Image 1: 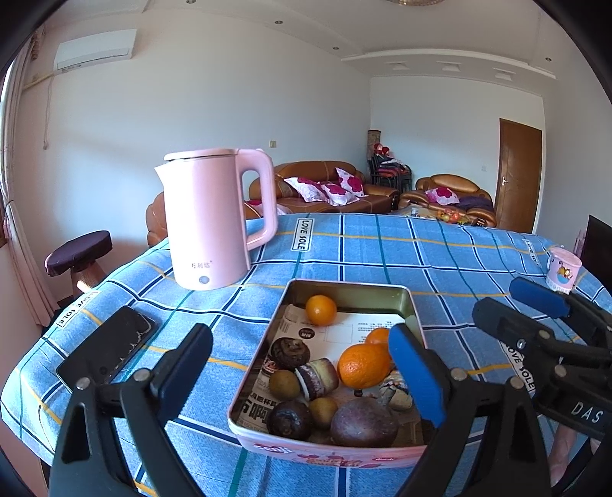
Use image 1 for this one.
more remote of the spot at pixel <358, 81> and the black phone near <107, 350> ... The spot at pixel <358, 81>.
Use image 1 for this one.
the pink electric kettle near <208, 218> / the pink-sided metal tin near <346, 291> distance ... 21.8 cm.
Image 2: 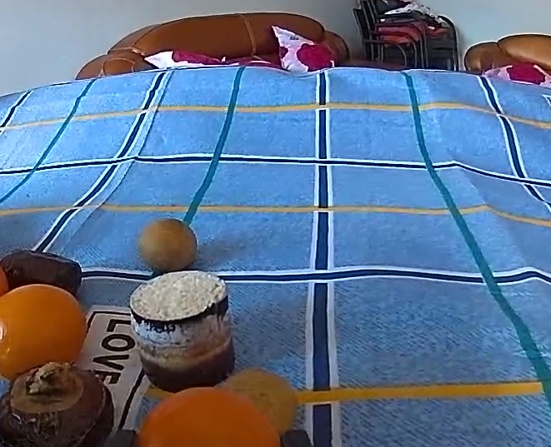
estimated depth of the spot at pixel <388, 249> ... 24.9 cm.
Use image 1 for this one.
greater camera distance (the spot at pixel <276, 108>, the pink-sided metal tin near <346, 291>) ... The spot at pixel <276, 108>.
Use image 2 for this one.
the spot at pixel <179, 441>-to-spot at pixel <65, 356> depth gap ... 6.4 cm.
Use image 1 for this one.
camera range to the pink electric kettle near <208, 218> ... 32.1 cm.
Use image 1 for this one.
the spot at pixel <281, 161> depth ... 276.2 cm.
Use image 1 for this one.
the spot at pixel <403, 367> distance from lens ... 8.9 cm.
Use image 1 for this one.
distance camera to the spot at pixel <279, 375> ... 18.1 cm.
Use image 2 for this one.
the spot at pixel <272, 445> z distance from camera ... 10.1 cm.
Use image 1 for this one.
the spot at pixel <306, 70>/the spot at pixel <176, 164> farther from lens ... The spot at pixel <306, 70>.
